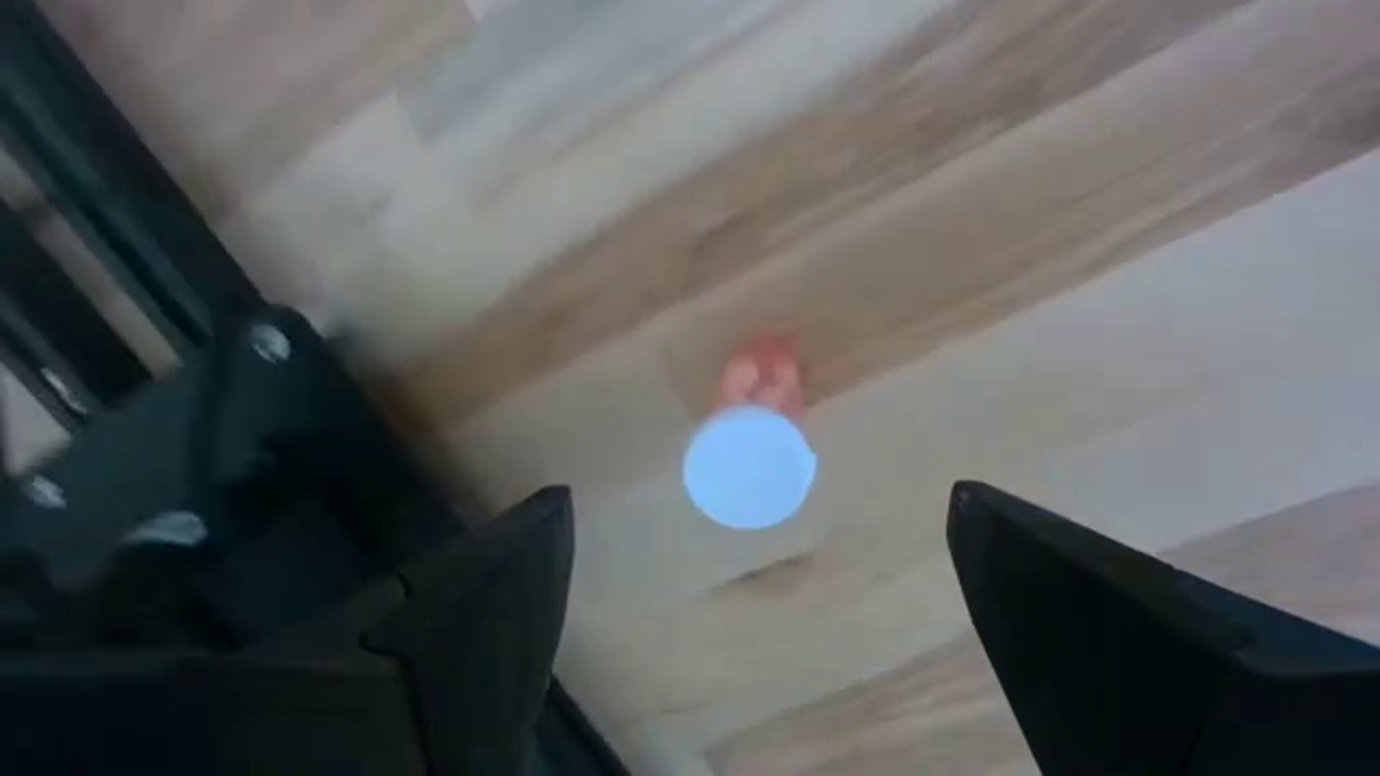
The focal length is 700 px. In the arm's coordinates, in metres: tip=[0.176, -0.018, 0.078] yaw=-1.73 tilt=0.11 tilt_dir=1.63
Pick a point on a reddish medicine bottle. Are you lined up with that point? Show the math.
Reddish medicine bottle: pixel (751, 458)
Where the gripper would land: (764, 443)
Offset right in the picture ≈ -0.002 m
Offset up in the picture ≈ -0.003 m
Picture right, in the arm's axes = (cos(yaw), sin(yaw)) = (cos(-1.73), sin(-1.73)) = (-0.159, -0.987)
Picture up, in the arm's axes = (-sin(yaw), cos(yaw)) = (0.987, -0.159)
Move = offset right × picture right + offset up × picture up = -0.002 × (-0.159, -0.987) + (-0.003) × (0.987, -0.159) = (-0.003, 0.002) m
New position = tip + move = (0.176, -0.018) + (-0.003, 0.002) = (0.173, -0.016) m
Distance to move = √((-0.003)² + 0.002²) = 0.004 m
Lined up (within 0.02 m)? 0.004 < 0.02, so yes
